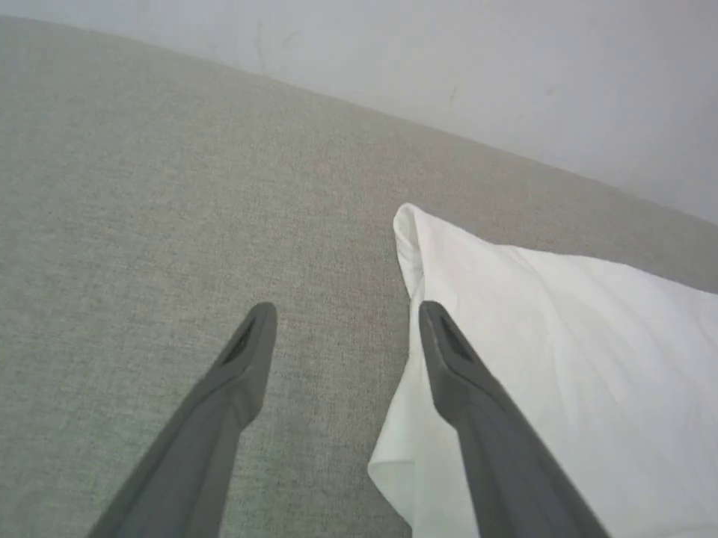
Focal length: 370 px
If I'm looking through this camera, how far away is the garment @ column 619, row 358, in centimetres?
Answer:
21.2cm
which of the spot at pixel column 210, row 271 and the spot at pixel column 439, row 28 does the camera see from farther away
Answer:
the spot at pixel column 439, row 28
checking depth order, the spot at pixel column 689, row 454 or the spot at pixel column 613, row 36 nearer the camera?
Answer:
the spot at pixel column 689, row 454
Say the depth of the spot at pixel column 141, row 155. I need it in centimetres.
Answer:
23.1cm
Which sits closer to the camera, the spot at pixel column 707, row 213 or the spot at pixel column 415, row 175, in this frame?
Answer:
the spot at pixel column 415, row 175
